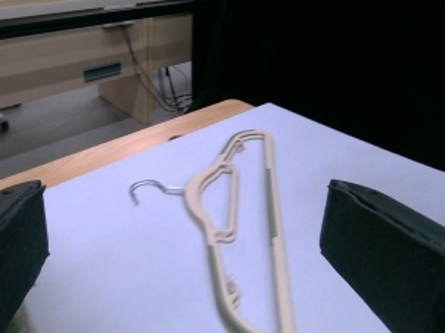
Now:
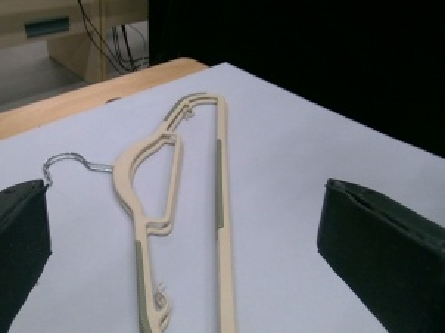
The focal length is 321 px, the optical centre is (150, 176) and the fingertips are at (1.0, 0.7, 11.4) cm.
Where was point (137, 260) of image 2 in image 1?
[210, 259]
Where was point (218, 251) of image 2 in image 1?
[274, 254]
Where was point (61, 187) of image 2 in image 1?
[144, 206]
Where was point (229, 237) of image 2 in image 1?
[282, 244]
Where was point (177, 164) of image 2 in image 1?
[235, 188]
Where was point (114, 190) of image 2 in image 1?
[186, 208]
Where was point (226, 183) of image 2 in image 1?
[277, 203]
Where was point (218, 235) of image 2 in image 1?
[273, 242]
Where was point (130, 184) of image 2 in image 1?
[199, 204]
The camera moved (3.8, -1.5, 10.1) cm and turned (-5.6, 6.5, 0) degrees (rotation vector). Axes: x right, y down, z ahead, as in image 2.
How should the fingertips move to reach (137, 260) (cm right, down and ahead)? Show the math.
Same point in image 1: (210, 259)
Lens distortion: small
With the camera's turn undone = (210, 259) rotated by (5.6, -6.5, 0) degrees = (172, 225)
Parallax in x = 172 − 137 = 35 px
Pixels from centre = 172 − 150 = 22 px
Depth = (focal length × move right − pixels from centre × move ahead) ÷ parallax = (321 × 3.8 − 22 × 10.1) ÷ 35 = (1219.8 − 222.2) ÷ 35 = 997.6 ÷ 35 = 28.5 cm
Right of the camera = (x − centre x) × depth ÷ focal length = (137 − 150) × 28.5 ÷ 321 = -1.2 cm
Down from the camera = (y − centre y) × depth ÷ focal length = (260 − 176) × 28.5 ÷ 321 = 7.5 cm
From the fingertips = (right, down, depth) − fingertips = (-1.2, 7.5, 28.5) − (1.0, 0.7, 11.4) = (-2.2, 6.8, 17.1) cm
Would closing now pinch that exact spot? no
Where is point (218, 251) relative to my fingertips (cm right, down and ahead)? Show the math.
Same point in image 1: (274, 254)
Lens distortion: small
With the camera's turn undone = (274, 254) rotated by (5.6, -6.5, 0) degrees = (232, 219)
Parallax in y = 219 − 251 = -32 px
Pixels from centre = 219 − 176 = 43 px
Depth = (focal length × move down − pixels from centre × move ahead) ÷ parallax = (321 × (-1.5) − 43 × 10.1) ÷ (-32) = (-481.5 − 434.3) ÷ (-32) = -915.8 ÷ (-32) = 28.6 cm
Right of the camera = (x − centre x) × depth ÷ focal length = (218 − 150) × 28.6 ÷ 321 = 6.1 cm
Down from the camera = (y − centre y) × depth ÷ focal length = (251 − 176) × 28.6 ÷ 321 = 6.7 cm
From the fingertips = (right, down, depth) − fingertips = (6.1, 6.7, 28.6) − (1.0, 0.7, 11.4) = (5.1, 6.0, 17.2) cm
Would closing now pinch that exact spot? no
